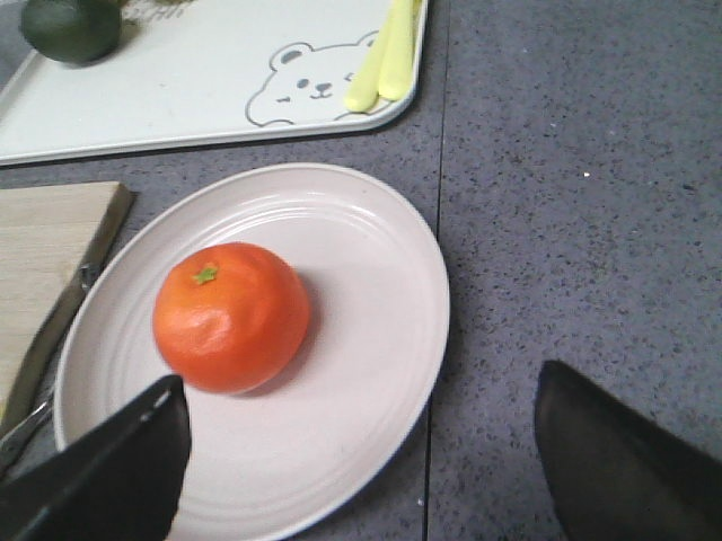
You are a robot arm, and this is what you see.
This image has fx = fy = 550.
Give the vertical distance between the gripper's pointing direction and the plate at (284, 450) in the hand-mounted camera view. No need to be exact. Say it as you would aloud.
Answer: Down by ninety-seven millimetres.
Give the vertical distance between the gripper's pointing direction and the white tray at (201, 72) in the hand-mounted camera view. No need to be exact. Say it as you would aloud.
Answer: Up by fifty-four millimetres.
How far forward until the jaws are level with the white tray at (201, 72)? No need to be exact. Say it as you would aloud.
Answer: Three hundred seventy-nine millimetres.
Sideways adjustment for the plate at (284, 450)? No need to be exact. Say it as you would aloud.
Answer: Left by thirty-five millimetres.
